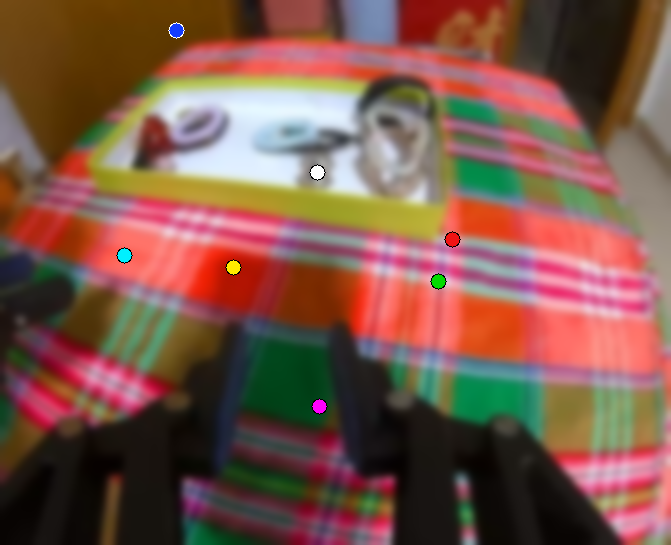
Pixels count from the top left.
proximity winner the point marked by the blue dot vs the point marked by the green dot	The point marked by the green dot
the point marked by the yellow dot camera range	22 centimetres
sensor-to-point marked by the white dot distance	26 centimetres
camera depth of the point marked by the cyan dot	22 centimetres
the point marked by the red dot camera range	23 centimetres
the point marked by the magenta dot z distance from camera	17 centimetres
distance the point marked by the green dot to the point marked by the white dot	12 centimetres
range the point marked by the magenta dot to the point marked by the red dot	14 centimetres
